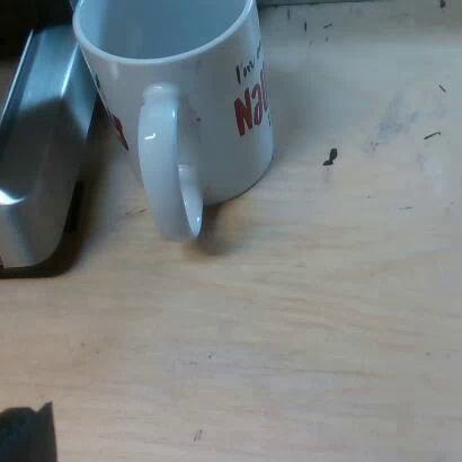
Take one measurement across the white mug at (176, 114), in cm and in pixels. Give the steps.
Actual size ≈ 7.6 cm
Opposite edges: (112, 122), (268, 105)
Apparent size = √((268 − 112)² + (122 − 105)²) = 157 px
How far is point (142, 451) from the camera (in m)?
0.291
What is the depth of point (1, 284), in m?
0.348
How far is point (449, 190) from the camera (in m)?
0.350
